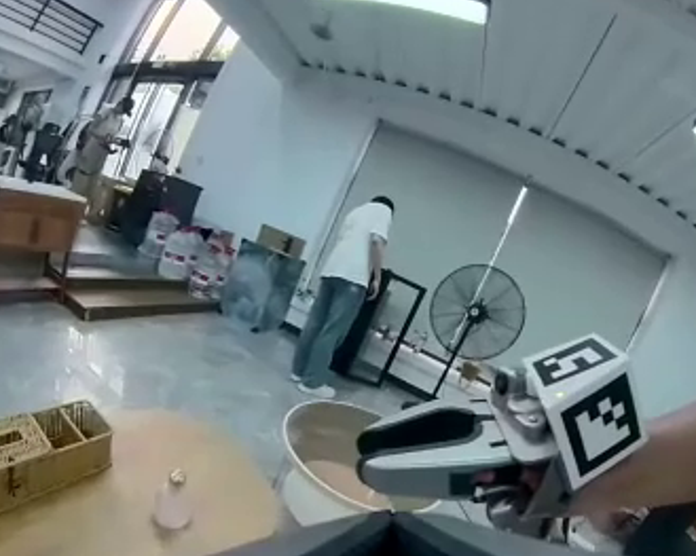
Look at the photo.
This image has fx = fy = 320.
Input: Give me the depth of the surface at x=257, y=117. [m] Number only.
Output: 4.05
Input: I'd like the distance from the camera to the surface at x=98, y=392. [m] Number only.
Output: 1.40
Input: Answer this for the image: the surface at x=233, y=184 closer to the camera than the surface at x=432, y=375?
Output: No
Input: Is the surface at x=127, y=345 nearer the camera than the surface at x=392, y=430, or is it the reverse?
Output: surface at x=392, y=430
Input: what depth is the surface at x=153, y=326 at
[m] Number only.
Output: 2.43
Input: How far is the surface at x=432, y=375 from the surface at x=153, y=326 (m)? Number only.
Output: 2.70
